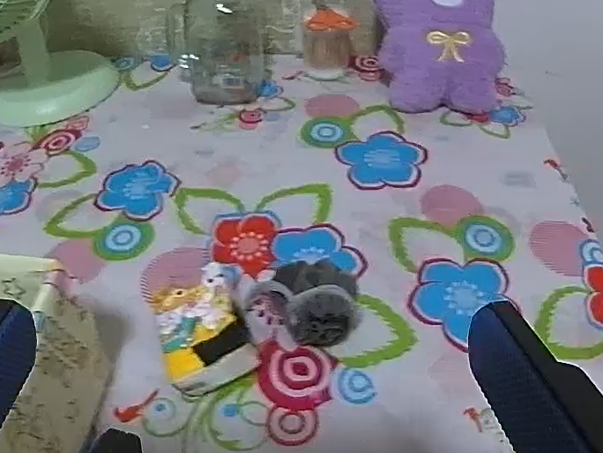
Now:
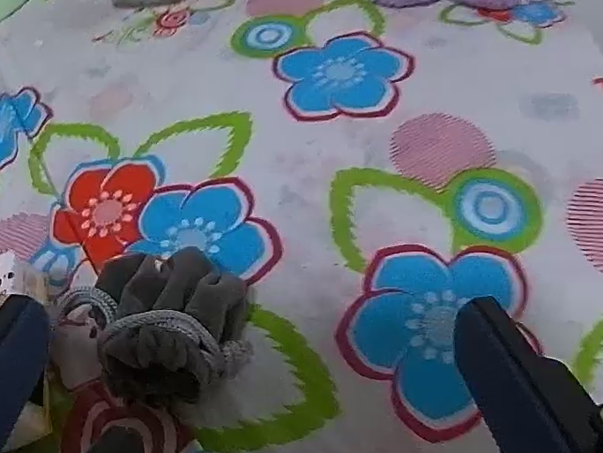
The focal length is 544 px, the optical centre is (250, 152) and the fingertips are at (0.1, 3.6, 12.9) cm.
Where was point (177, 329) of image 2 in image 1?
[339, 294]
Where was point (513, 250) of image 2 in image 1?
[498, 260]
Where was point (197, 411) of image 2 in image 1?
[337, 348]
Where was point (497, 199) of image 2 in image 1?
[487, 233]
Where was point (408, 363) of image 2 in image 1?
[449, 316]
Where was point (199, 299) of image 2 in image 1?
[341, 281]
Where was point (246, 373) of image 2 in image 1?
[361, 327]
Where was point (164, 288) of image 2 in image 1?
[320, 277]
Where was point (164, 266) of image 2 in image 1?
[314, 267]
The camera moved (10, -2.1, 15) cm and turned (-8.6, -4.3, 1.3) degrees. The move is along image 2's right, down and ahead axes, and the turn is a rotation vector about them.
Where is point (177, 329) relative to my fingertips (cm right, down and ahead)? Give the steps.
In image 1: (339, 294)
Lens distortion: small
Corrected for the turn = (339, 294) rotated by (8.6, 4.3, -1.3) degrees = (381, 208)
Parallax in x = 381 - 177 = 204 px
Pixels from centre = 381 - 250 = 131 px
Depth = (focal length * move right - pixels from centre * move ahead) / parallax = (544 * 10 - 131 * 15) / 204 = (5440 - 1965) / 204 = 3475 / 204 = 17.0 cm
Right of the camera ≈ -2.4 cm
Down from the camera ≈ 5.8 cm
From the fingertips = (right, down, depth) - fingertips = (-2.4, 5.8, 17.0) - (0.1, 3.6, 12.9) = (-2.5, 2.2, 4.1) cm
Between the fingers? no
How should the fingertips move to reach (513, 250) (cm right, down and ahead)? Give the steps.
In image 1: (498, 260)
Lens distortion: too large to triangulate
Estimated depth ≈ 20.9 cm
Right of the camera ≈ 11.2 cm
Down from the camera ≈ 4.1 cm
From the fingertips = (right, down, depth) - fingertips = (11.2, 4.1, 20.9) - (0.1, 3.6, 12.9) = (11.1, 0.5, 8.0) cm
Between the fingers? no
